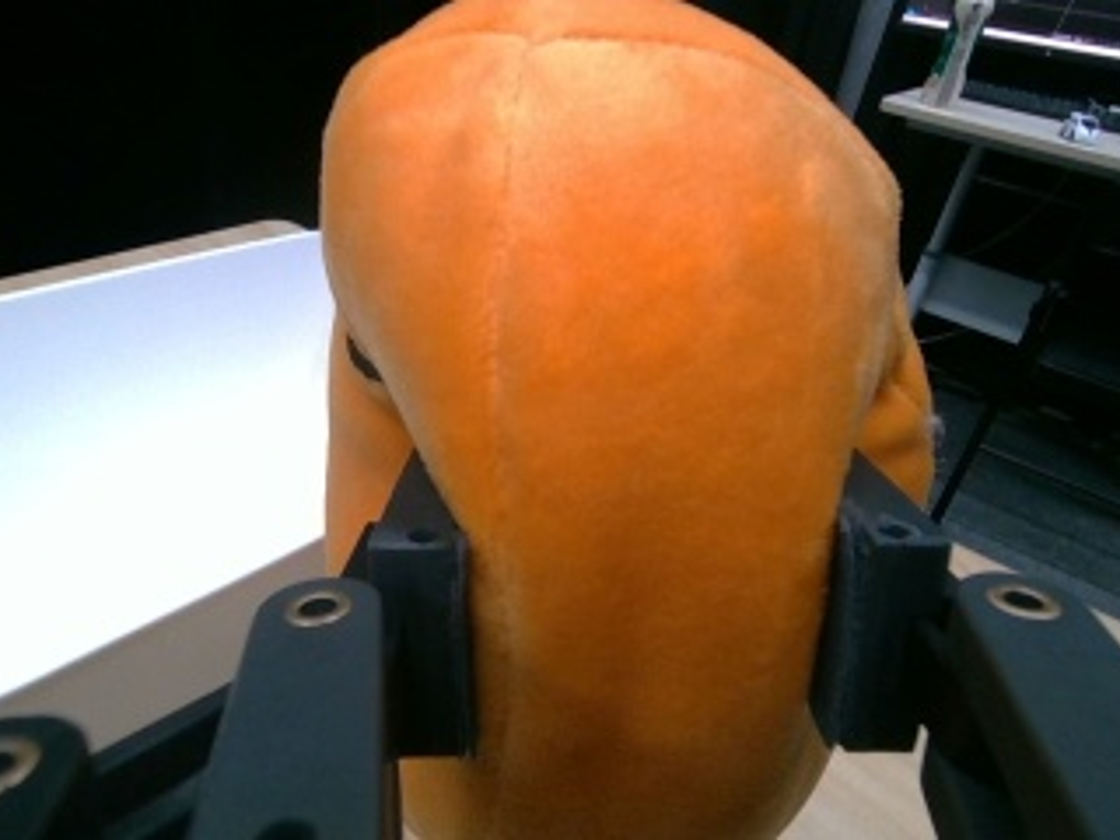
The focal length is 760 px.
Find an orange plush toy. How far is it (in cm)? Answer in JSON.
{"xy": [628, 390], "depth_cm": 6.9}
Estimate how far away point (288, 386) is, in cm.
39.7
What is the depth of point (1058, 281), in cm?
128.7
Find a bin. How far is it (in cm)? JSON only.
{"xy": [36, 509], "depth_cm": 31.9}
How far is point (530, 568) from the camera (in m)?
0.07
